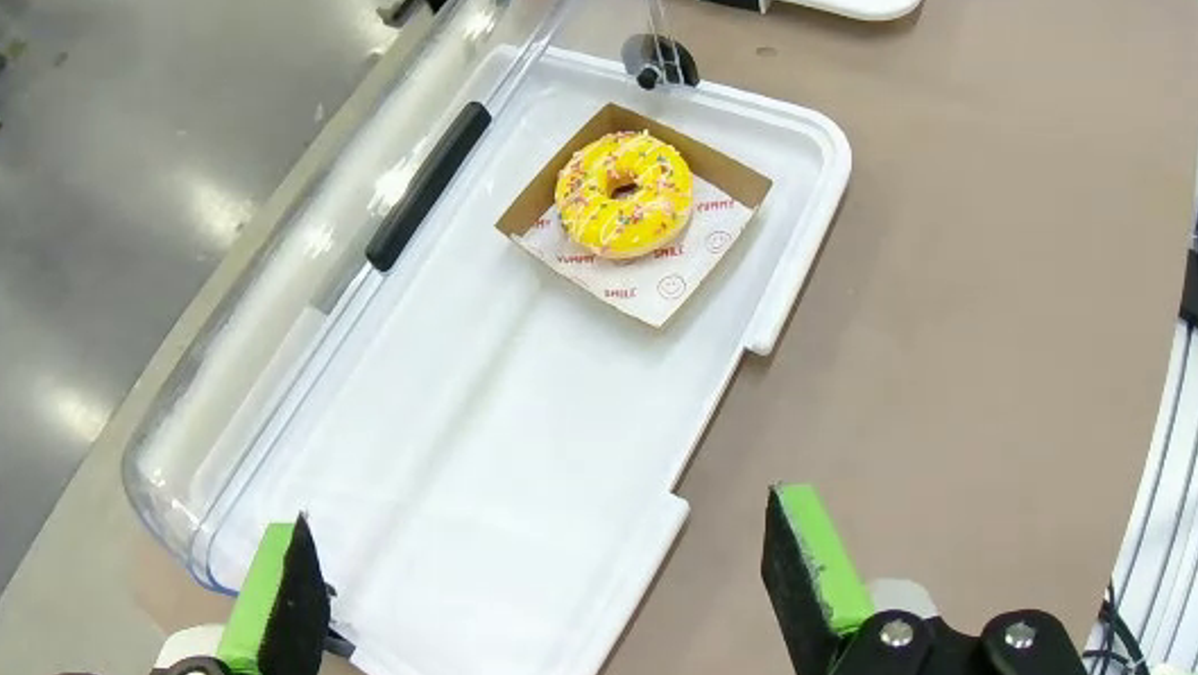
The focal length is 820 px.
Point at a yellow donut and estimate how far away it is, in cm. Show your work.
Position in the image: (626, 191)
Endpoints: (559, 216), (688, 173)
Size in pixels = √((688 - 559)² + (216 - 173)²) = 136 px
Physical size ≈ 9.1 cm
Depth = focal length × physical size / size in pixels = 820 × 9.1 / 136 = 54.9 cm
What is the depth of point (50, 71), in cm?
273.9
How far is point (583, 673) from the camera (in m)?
0.410
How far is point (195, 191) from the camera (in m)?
2.120
